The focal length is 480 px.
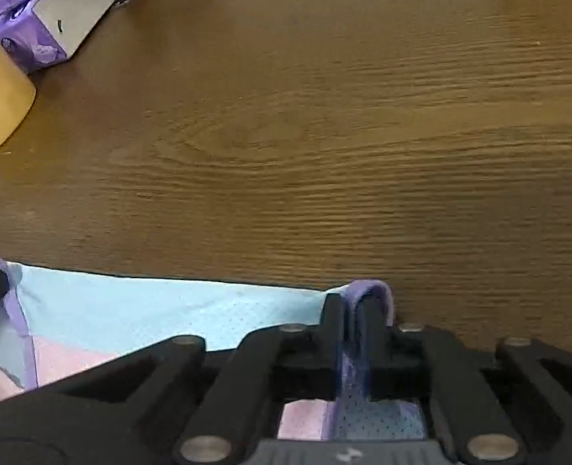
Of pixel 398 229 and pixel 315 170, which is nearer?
pixel 398 229

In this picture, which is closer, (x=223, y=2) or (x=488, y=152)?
(x=488, y=152)

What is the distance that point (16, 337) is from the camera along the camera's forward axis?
248mm

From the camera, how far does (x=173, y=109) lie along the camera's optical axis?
30.0 centimetres

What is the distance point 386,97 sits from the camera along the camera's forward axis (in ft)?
0.75

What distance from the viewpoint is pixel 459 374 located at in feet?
0.26

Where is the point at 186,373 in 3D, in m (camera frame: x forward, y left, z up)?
(0.084, 0.018, -0.025)

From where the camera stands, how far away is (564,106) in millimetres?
182

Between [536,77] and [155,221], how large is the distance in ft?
0.67

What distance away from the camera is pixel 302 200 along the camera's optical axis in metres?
0.22

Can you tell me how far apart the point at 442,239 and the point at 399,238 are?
0.02 m

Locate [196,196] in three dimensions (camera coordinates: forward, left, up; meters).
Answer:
(0.248, 0.046, 0.018)

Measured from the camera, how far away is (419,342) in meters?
0.10

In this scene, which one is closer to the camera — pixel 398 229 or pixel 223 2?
pixel 398 229

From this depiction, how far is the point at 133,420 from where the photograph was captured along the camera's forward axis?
0.07 meters

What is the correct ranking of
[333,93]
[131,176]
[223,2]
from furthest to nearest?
[223,2] → [131,176] → [333,93]

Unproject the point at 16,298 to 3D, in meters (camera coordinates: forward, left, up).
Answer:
(0.262, 0.163, -0.043)

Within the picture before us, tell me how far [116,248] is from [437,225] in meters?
0.17

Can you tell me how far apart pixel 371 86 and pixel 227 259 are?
0.11 meters

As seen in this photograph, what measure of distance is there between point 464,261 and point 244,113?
15.2 cm

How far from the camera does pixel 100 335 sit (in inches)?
8.67

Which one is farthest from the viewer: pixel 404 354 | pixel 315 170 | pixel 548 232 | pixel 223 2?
pixel 223 2

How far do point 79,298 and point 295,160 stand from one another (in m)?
0.13
